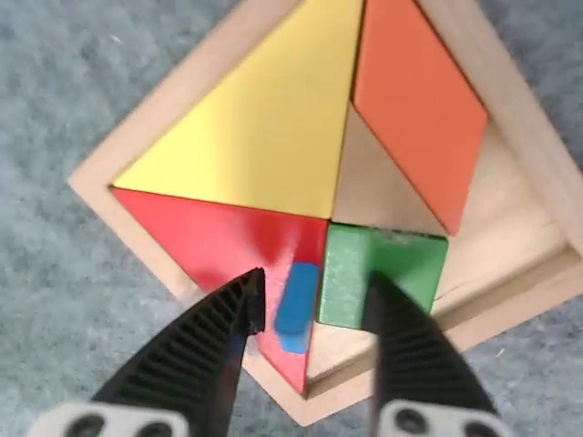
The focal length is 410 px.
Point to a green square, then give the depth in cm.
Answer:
[346,280], 12.7 cm

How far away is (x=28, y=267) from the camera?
0.158 m

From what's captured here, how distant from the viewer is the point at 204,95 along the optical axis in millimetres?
114

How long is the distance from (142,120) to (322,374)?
0.350ft

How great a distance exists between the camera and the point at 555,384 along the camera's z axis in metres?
0.143

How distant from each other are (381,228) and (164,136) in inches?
2.73

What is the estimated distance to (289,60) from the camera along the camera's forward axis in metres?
0.108

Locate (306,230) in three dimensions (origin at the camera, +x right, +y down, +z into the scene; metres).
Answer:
(0.002, 0.004, 0.125)

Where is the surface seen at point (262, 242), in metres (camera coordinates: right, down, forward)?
(-0.012, 0.007, 0.128)

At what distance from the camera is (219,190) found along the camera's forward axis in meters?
0.124

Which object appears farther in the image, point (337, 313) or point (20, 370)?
point (20, 370)

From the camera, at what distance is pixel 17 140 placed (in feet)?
0.454

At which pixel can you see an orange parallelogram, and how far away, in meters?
(414,101), 0.107 meters

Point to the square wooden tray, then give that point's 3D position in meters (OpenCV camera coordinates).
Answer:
[138,137], at (-0.048, -0.024, 0.122)

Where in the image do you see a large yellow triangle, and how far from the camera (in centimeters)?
[265,119], 11.4 centimeters

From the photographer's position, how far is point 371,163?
0.115 m

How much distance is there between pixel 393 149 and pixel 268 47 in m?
0.043

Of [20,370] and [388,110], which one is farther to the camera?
[20,370]

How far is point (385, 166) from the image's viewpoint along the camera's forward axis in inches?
4.54

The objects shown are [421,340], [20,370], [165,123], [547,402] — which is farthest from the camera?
[20,370]

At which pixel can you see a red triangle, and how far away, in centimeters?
[229,237], 12.9 centimeters

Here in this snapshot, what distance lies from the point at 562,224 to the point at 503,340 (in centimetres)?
4.7
